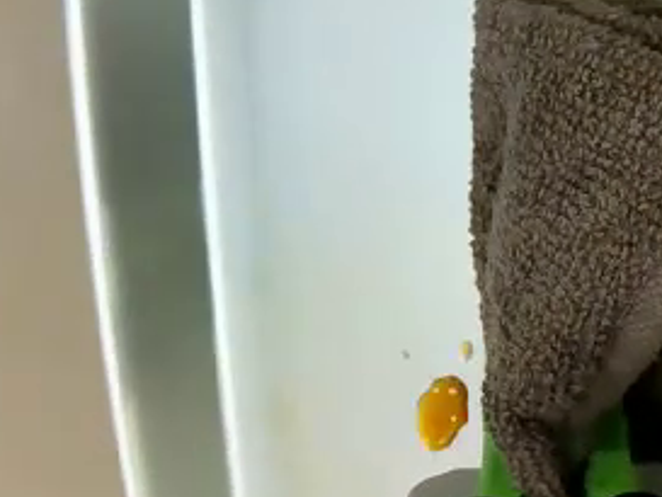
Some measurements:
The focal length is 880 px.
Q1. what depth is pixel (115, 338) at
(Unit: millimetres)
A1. 211 millimetres

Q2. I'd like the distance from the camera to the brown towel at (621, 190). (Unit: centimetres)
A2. 11.6 centimetres

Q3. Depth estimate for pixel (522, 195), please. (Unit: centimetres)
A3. 12.6 centimetres

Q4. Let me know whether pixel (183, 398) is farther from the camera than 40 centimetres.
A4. no

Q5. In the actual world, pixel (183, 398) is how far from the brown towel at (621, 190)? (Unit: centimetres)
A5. 14.1 centimetres

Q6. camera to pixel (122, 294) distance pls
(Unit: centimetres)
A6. 21.0 centimetres

